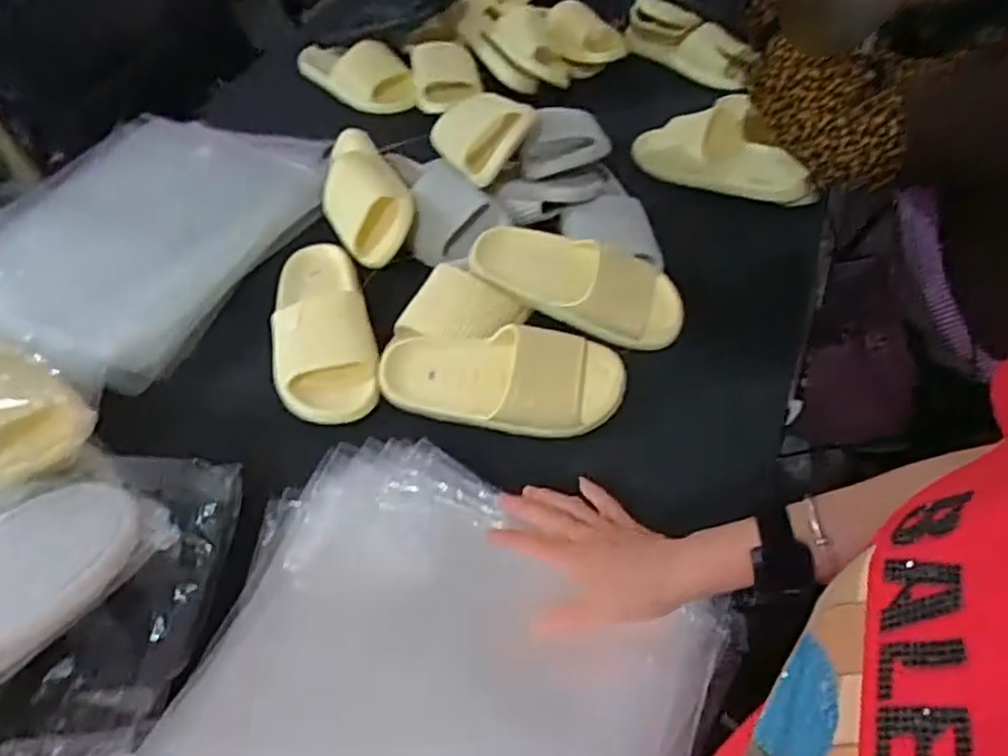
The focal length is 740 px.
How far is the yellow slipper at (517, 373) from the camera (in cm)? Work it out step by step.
Opposite edges: (380, 357), (623, 397)
Real size across the view ≈ 25.0 cm
Size in the image = sqrt((623 - 380)^2 + (397 - 357)^2) = 246 px
Depth = focal length * real size / size in the image = 740 * 25.0 / 246 = 75.2 cm
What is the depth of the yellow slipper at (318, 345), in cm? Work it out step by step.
Opposite edges: (321, 243), (327, 425)
Real size across the view ≈ 19.9 cm
Size in the image = sqrt((327 - 321)^2 + (425 - 243)^2) = 182 px
Depth = focal length * real size / size in the image = 740 * 19.9 / 182 = 80.9 cm
